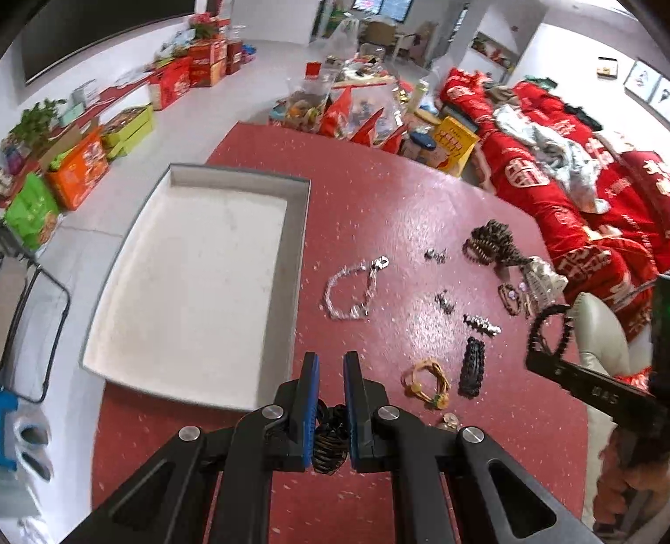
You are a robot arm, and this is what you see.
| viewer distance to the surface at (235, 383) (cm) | 22.6 |
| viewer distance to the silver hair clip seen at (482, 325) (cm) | 33.3 |
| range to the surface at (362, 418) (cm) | 7.6 |
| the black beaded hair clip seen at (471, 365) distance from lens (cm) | 29.3 |
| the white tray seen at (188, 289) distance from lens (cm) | 26.2 |
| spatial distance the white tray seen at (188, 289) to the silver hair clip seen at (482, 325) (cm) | 37.4 |
